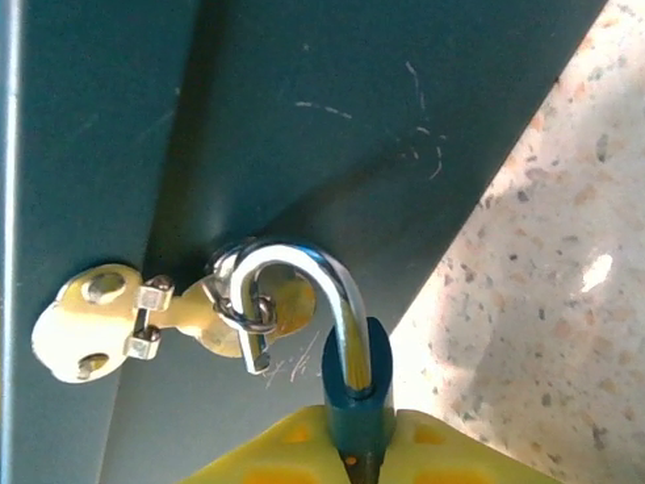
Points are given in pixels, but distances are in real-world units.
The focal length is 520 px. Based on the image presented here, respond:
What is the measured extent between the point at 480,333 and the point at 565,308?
19 millimetres

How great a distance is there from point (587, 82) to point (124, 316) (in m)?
0.078

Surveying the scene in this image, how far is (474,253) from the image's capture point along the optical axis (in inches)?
3.82

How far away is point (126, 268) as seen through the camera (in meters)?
0.072

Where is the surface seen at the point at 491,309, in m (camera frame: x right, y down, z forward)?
(0.032, 0.013, 0.093)

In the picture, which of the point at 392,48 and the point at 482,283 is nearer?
the point at 392,48

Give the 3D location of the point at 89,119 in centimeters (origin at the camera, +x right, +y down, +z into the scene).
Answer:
(-2.4, -1.3, 5.6)

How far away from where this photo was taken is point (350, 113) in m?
0.071

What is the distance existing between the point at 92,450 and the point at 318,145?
0.241 feet

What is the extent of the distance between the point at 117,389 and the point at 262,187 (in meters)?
0.047

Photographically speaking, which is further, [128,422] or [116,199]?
[128,422]

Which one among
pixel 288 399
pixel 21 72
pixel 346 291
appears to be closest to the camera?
pixel 21 72

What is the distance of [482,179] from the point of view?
9.1 centimetres

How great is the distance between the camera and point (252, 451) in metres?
0.076

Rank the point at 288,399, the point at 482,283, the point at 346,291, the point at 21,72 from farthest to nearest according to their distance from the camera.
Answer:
1. the point at 288,399
2. the point at 482,283
3. the point at 346,291
4. the point at 21,72

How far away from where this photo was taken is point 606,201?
2.96 inches

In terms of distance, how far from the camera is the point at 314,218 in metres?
0.082

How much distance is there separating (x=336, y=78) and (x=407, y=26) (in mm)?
11

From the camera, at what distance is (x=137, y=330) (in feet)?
0.256

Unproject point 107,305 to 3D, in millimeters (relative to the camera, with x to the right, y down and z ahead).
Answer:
(-30, 9, 73)

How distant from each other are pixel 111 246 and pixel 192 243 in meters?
0.011

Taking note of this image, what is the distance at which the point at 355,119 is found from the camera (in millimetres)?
72
